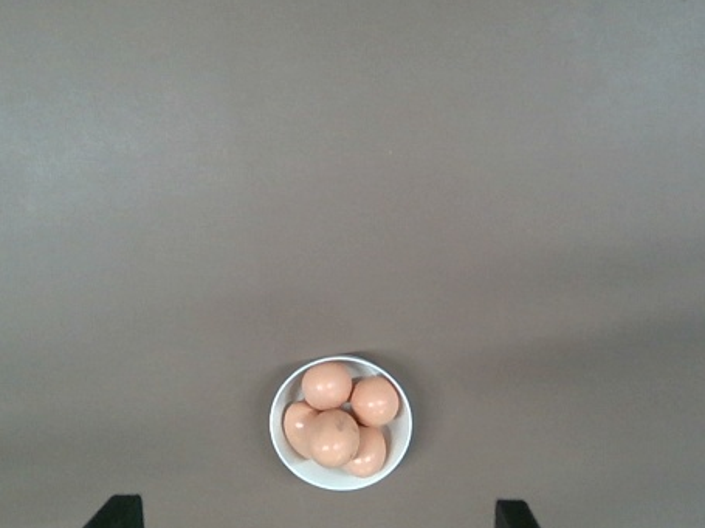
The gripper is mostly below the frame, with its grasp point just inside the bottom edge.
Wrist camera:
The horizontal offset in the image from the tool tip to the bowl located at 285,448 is five centimetres left.
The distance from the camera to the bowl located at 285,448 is fifty-one centimetres.
